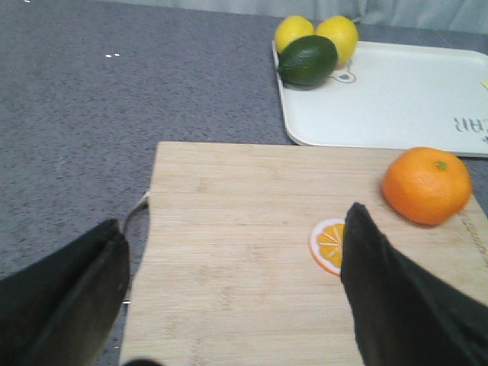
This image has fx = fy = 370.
Question: Looking at the orange, how wide is it?
Answer: 7.2 cm

